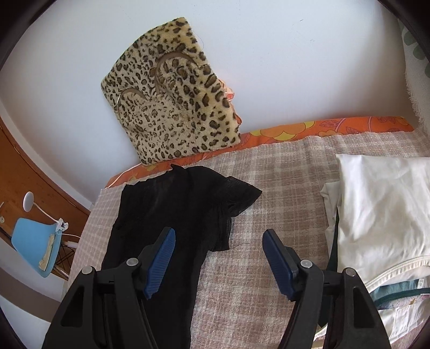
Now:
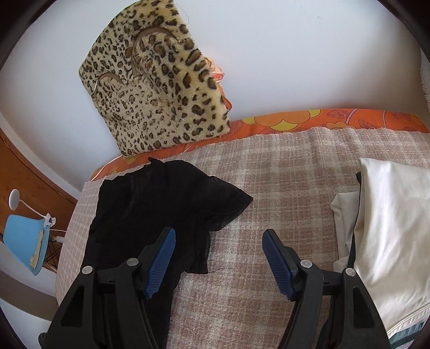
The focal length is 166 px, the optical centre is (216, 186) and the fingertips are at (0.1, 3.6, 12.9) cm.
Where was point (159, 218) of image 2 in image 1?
[183, 214]
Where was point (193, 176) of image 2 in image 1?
[213, 178]
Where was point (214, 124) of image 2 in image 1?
[228, 136]
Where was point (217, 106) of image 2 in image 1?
[230, 122]
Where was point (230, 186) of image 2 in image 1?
[244, 184]
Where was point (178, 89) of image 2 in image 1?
[198, 106]
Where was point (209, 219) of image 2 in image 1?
[229, 207]
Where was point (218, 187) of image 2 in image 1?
[234, 184]
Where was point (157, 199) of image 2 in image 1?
[182, 197]
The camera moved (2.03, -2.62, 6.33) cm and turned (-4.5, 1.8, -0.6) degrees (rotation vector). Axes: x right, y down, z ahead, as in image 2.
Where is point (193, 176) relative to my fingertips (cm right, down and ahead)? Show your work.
In image 1: (213, 178)
Lens distortion: small
With the camera's turn undone = (213, 178) rotated by (4.5, -1.8, 0.6) degrees = (208, 165)
Shift in x = 208 - 193 = 15 px
Pixels from centre = 208 - 216 = -8 px
Depth = (focal length * move right - pixels from centre * move ahead) / shift = (166 * 2.03 - (-8) * 6.33) / 15 = (336.98 - (-50.64)) / 15 = 387.62 / 15 = 25.8 cm
Right of the camera = (x - centre x) * depth / focal length = (193 - 216) * 25.8 / 166 = -3.6 cm
Down from the camera = (y - centre y) * depth / focal length = (176 - 186) * 25.8 / 166 = -1.6 cm
From the fingertips = (right, down, depth) - fingertips = (-3.6, -1.6, 25.8) - (0.1, 3.6, 12.9) = (-3.7, -5.2, 12.9) cm
Between the fingers? no
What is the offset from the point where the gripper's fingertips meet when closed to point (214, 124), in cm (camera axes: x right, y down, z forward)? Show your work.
In image 1: (228, 136)
Lens distortion: small
With the camera's turn undone = (228, 136) rotated by (4.5, -1.8, 0.6) degrees = (224, 122)
Shift in x = 224 - 214 = 10 px
Pixels from centre = 224 - 216 = 8 px
Depth = (focal length * move right - pixels from centre * move ahead) / shift = (166 * 2.03 - 8 * 6.33) / 10 = (336.98 - 50.64) / 10 = 286.34 / 10 = 28.6 cm
Right of the camera ~ -0.4 cm
Down from the camera ~ -11.3 cm
From the fingertips = (right, down, depth) - fingertips = (-0.4, -11.3, 28.6) - (0.1, 3.6, 12.9) = (-0.5, -14.9, 15.7) cm
Between the fingers? no
